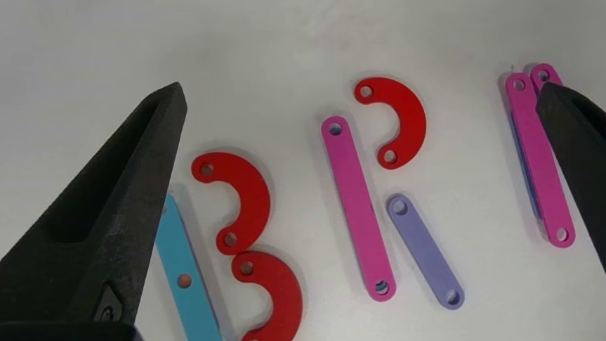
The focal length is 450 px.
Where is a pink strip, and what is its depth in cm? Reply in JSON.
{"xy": [336, 129], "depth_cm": 32.9}
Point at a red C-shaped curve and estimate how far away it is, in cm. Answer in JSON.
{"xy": [217, 166], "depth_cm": 31.5}
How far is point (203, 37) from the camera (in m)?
0.34
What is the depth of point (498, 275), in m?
0.33
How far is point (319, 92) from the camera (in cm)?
33.6
